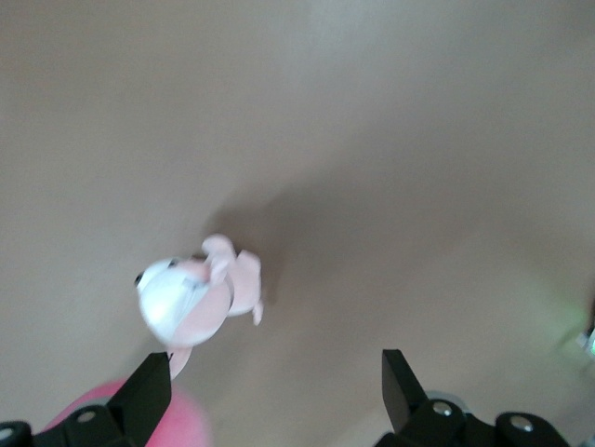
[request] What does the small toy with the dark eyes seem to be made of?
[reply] Soft plush fabric
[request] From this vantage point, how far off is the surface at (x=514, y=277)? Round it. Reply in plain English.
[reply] Maybe 57 centimetres.
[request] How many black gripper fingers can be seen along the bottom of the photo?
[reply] There are two black gripper fingers.
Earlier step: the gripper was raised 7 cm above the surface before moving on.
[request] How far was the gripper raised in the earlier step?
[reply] 7 cm
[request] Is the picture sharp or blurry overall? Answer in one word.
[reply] Blurry
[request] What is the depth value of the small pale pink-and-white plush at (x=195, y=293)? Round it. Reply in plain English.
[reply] Roughly 41 centimetres.
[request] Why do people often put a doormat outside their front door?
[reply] It lets people wipe dirt off their shoes before going inside.
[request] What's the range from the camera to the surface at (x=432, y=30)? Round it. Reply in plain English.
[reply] Roughly 47 centimetres from the viewpoint.
